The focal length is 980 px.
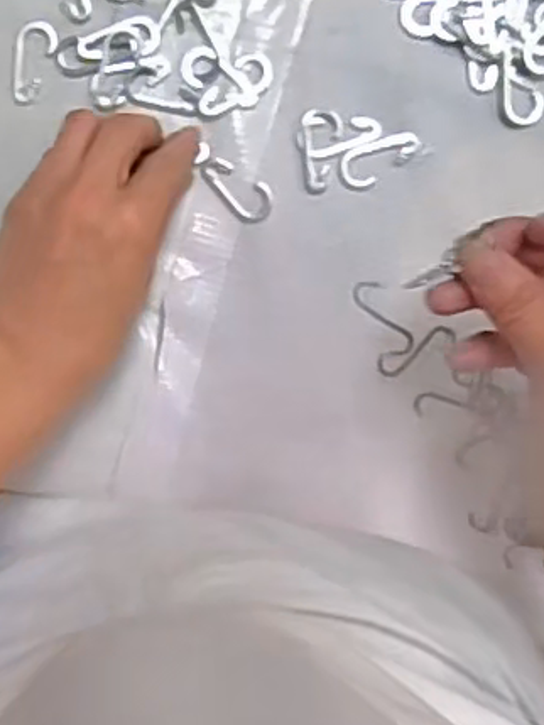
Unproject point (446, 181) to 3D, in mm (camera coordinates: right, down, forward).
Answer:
(77, -81, 448)

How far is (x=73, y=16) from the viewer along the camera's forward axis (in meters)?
0.429

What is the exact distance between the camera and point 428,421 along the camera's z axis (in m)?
0.457

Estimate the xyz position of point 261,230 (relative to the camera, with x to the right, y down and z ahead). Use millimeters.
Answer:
(-6, -60, 443)

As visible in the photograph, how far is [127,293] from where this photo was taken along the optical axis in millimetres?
387

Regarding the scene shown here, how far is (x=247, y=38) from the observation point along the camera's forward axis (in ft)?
1.426

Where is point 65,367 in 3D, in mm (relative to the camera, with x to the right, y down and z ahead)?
(-82, 2, 378)

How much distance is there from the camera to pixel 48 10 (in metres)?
0.428

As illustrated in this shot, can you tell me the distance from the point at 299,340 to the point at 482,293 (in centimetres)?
11.8

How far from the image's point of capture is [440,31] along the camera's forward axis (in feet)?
1.445

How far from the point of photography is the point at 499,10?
44.0 cm

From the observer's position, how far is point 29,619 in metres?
0.390

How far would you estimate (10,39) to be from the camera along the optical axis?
16.82 inches

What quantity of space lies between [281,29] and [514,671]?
0.919 feet
